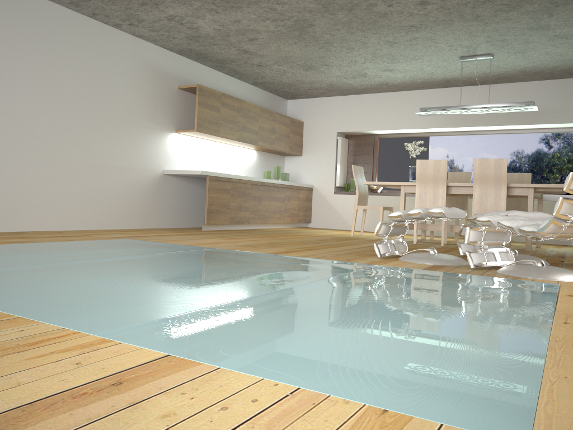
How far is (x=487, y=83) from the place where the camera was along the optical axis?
7.77 meters

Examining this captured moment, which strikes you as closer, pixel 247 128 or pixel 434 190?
pixel 434 190

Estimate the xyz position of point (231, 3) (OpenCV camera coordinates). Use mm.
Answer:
(-564, -2030, 5127)

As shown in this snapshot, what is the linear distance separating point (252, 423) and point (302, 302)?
44.7 inches

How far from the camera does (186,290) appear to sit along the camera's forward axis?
2.17 meters

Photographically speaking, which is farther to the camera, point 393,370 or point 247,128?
point 247,128

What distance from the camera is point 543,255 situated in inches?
200

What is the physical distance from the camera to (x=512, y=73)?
715 centimetres

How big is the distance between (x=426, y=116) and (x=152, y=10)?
4.85 m

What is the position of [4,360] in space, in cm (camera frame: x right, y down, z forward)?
(-66, 37, 116)

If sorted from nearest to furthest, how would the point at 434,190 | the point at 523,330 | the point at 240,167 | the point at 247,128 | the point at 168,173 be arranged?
1. the point at 523,330
2. the point at 434,190
3. the point at 168,173
4. the point at 247,128
5. the point at 240,167

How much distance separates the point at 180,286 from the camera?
7.43 ft

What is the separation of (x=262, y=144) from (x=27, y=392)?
740 cm

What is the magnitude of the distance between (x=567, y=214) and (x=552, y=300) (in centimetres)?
92

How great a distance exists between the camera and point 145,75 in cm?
647

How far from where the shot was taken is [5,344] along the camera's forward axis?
1278 millimetres

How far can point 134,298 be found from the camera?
6.39 ft

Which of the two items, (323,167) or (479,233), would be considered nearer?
(479,233)

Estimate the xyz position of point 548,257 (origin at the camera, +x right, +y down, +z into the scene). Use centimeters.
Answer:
(255, 56, 483)

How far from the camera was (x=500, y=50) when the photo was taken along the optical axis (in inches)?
244

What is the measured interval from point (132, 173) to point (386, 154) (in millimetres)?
4724

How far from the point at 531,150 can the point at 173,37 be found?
5.72 meters

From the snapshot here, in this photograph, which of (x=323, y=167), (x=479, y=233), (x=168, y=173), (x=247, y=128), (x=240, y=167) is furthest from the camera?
(x=323, y=167)
